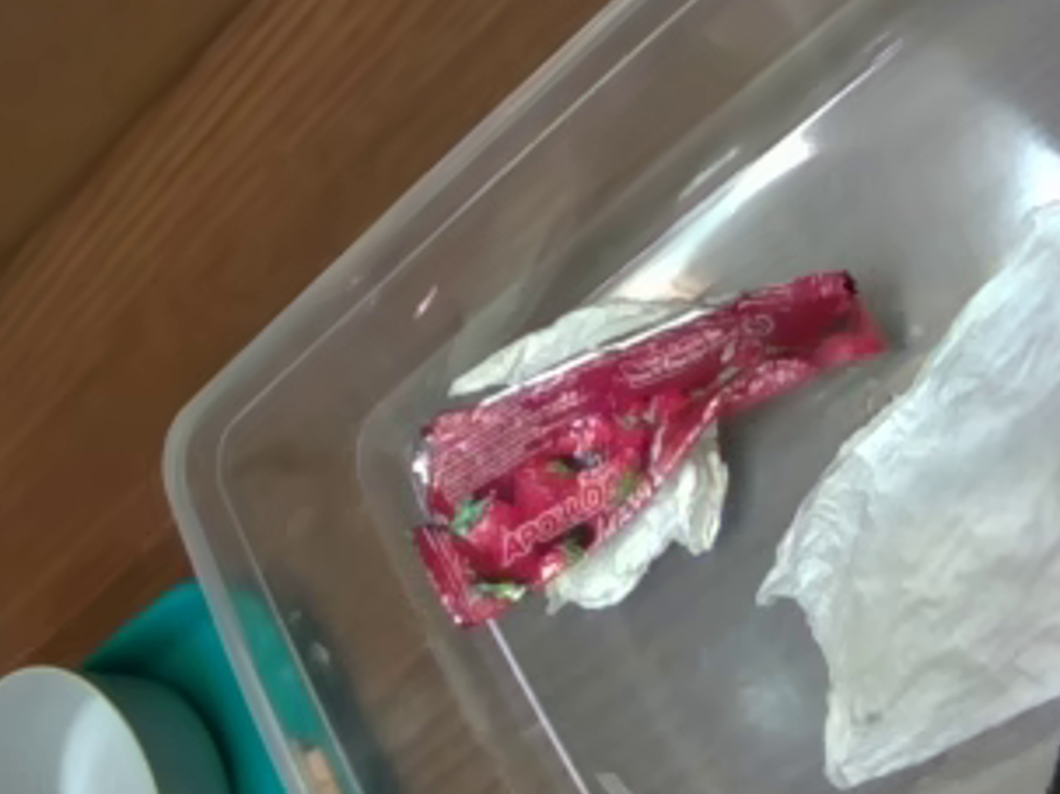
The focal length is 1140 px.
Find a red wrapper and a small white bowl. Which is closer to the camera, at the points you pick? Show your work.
Red wrapper: at (547, 459), depth ~ 31.5 cm
Small white bowl: at (85, 750), depth ~ 46.0 cm
Depths: 31.5 < 46.0
Closer: red wrapper
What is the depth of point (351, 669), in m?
0.406
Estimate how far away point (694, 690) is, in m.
0.335
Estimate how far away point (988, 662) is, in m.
0.271
